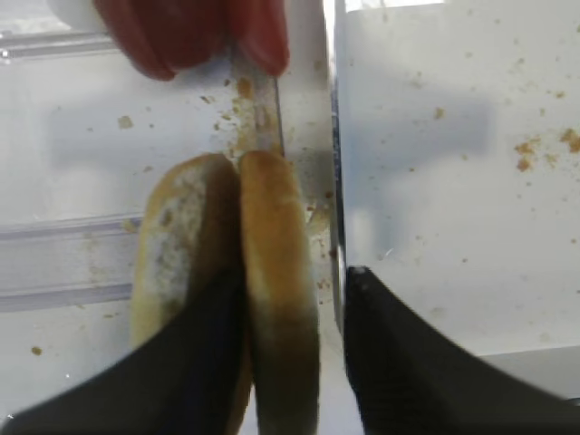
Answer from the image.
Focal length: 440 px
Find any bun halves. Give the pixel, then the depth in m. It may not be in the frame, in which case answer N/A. (276, 300), 0.10 m
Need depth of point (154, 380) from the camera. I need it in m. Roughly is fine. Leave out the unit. 0.07
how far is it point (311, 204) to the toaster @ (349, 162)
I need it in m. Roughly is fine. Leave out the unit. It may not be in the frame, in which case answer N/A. N/A
